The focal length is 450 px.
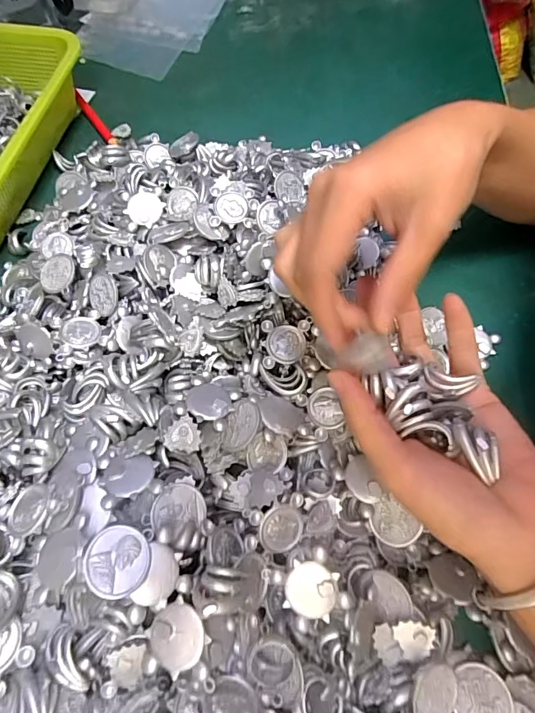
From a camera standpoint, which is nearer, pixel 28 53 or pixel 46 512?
pixel 46 512

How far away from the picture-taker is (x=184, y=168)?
34.7 cm

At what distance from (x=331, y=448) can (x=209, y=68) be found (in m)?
0.44

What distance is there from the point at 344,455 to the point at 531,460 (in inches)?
3.86

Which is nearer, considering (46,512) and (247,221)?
(46,512)

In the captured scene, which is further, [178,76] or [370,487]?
[178,76]

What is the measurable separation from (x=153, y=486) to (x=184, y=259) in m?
0.16

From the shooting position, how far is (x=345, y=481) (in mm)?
270

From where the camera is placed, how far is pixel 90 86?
47.2 centimetres

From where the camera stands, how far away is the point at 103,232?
1.039ft

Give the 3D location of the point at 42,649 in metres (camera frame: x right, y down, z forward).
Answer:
(-0.106, 0.136, 0.224)

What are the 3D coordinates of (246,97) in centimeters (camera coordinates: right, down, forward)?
(-2.4, -28.7, 46.5)

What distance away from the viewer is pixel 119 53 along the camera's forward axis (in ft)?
1.62

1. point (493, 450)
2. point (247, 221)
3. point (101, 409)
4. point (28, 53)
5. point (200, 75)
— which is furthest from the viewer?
point (200, 75)

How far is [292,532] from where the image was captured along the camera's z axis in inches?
10.00

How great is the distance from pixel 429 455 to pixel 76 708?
200 millimetres

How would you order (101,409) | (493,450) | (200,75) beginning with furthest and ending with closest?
(200,75)
(101,409)
(493,450)

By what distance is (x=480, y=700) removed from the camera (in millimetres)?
256

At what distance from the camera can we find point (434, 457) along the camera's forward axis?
0.712 ft

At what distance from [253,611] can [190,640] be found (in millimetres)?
32

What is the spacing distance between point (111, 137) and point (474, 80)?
0.39 meters

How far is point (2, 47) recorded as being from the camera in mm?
411

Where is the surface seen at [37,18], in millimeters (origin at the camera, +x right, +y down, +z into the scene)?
(-300, -441, 522)
